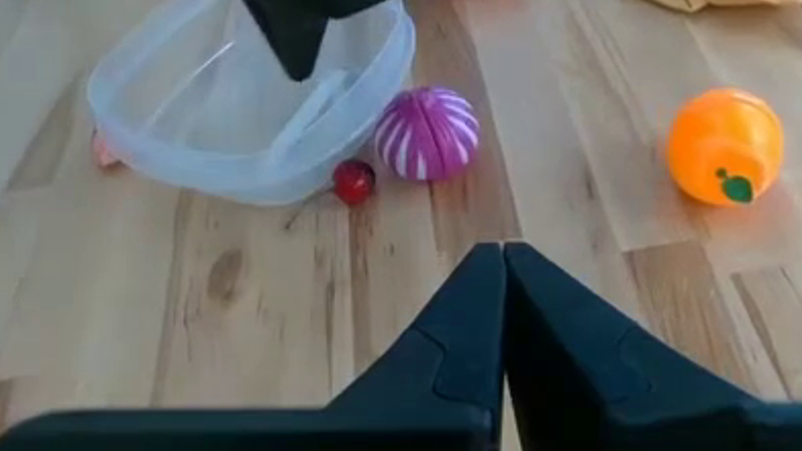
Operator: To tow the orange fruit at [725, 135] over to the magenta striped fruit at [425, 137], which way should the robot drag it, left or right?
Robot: left
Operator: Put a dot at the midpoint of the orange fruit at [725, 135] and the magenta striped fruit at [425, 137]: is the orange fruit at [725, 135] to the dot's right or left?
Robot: right
